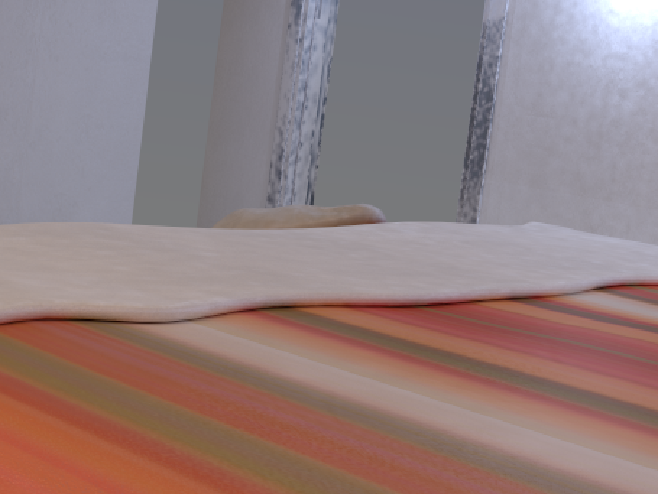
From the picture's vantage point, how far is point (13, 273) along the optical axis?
1.30 meters

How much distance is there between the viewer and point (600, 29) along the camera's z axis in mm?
4013

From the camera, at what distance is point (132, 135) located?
5015mm

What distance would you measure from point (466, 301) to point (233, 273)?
0.29m

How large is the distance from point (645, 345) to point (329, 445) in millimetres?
592

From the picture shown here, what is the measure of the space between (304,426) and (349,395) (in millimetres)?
112

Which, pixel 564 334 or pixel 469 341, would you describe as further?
pixel 564 334

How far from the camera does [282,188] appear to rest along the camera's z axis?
5000mm

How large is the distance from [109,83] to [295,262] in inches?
135

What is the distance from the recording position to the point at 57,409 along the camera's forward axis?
94 cm

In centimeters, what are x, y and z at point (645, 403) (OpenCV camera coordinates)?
(27, 14, 110)

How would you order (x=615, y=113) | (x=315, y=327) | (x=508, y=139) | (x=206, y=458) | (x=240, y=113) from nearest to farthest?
(x=206, y=458) < (x=315, y=327) < (x=615, y=113) < (x=508, y=139) < (x=240, y=113)

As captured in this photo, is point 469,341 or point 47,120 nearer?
point 469,341

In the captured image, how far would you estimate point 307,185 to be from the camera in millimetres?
5049

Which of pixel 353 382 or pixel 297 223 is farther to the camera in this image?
pixel 297 223

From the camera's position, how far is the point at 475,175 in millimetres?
4356

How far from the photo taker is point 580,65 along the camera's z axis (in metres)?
4.07

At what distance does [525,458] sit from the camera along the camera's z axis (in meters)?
0.90

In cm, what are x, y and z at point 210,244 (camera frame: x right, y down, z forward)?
(-15, 0, 166)

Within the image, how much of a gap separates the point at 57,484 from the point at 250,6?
14.4 feet

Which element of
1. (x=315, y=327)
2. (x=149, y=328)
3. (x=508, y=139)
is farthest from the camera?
(x=508, y=139)

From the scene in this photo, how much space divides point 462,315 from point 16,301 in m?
0.51

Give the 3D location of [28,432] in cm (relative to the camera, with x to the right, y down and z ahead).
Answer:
(-21, 13, 92)
